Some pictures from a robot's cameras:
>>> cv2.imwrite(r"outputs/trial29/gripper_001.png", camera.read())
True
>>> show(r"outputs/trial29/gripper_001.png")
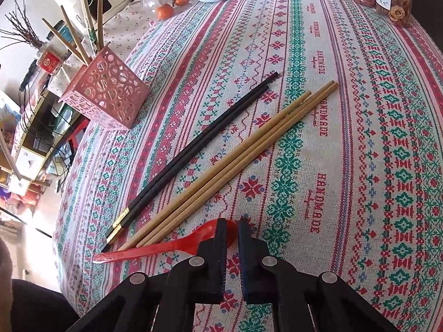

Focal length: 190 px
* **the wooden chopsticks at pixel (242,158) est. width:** 17 mm
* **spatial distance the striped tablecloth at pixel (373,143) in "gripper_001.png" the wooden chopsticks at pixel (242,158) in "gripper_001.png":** 104 mm
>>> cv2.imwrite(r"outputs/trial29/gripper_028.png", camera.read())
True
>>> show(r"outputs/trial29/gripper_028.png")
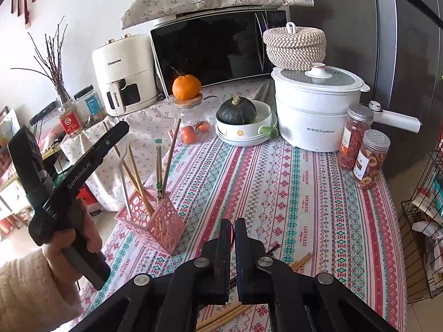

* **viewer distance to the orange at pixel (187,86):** 465 mm
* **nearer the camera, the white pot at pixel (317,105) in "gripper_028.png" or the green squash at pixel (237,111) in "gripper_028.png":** the white pot
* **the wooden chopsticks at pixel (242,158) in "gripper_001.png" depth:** 146 mm
